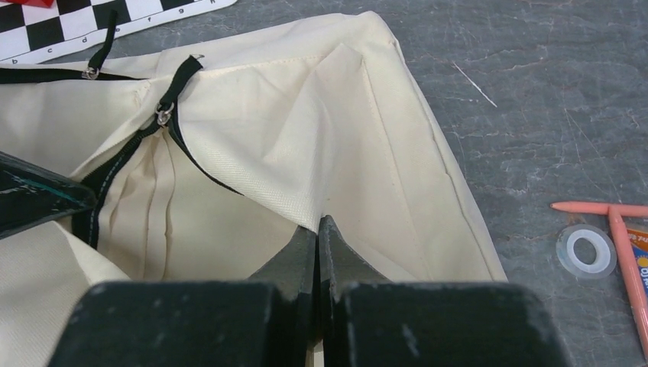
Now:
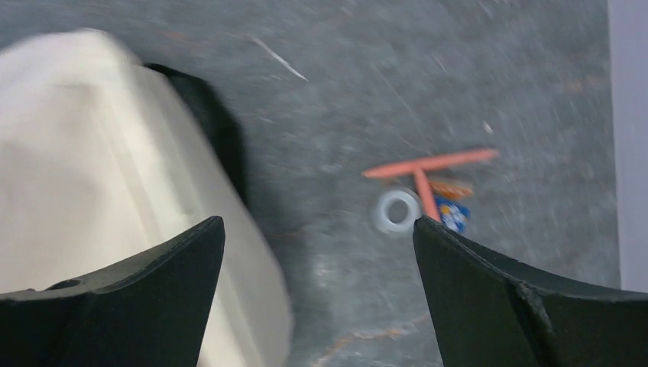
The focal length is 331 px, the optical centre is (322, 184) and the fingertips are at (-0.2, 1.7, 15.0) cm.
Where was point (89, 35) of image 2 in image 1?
[368, 14]
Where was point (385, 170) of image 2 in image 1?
[576, 208]
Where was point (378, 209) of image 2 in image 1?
[564, 245]
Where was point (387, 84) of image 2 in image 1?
[578, 128]
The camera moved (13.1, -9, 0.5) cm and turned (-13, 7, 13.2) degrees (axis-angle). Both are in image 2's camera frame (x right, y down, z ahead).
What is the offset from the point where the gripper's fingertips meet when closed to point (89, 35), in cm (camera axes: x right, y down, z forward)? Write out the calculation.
Match in image 1: (368, 14)
Lens distortion: small
Corrected for the turn = (368, 14) rotated by (13, -7, -13.2) degrees = (276, -97)
Disparity in x = 276 - 89 = 187 px
Pixels from centre = 276 - 322 = -46 px
Depth = (focal length * move right - pixels from centre * move ahead) / disparity = (331 * 13.1 - (-46) * 0.5) / 187 = (4336.1 - (-23)) / 187 = 4359.1 / 187 = 23.3 cm
Right of the camera: about -16.6 cm
Down from the camera: about -10.6 cm
Offset = (right, down, depth) - fingertips = (-16.6, -10.6, 23.3) - (-0.2, 1.7, 15.0) = (-16.4, -12.3, 8.3) cm
Between the fingers? no
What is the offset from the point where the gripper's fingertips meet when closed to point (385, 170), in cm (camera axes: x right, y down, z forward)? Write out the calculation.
Match in image 1: (576, 208)
Lens distortion: small
Corrected for the turn = (576, 208) rotated by (13, -7, -13.2) degrees = (514, 83)
Disparity in x = 514 - 385 = 129 px
Pixels from centre = 514 - 322 = 192 px
Depth = (focal length * move right - pixels from centre * move ahead) / disparity = (331 * 13.1 - 192 * 0.5) / 129 = (4336.1 - 96) / 129 = 4240.1 / 129 = 32.9 cm
Right of the camera = (x - centre x) * depth / focal length = (385 - 322) * 32.9 / 331 = 6.3 cm
Down from the camera = (y - centre y) * depth / focal length = (170 - 184) * 32.9 / 331 = -1.4 cm
Offset = (right, down, depth) - fingertips = (6.3, -1.4, 32.9) - (-0.2, 1.7, 15.0) = (6.5, -3.1, 17.9) cm
Between the fingers? no
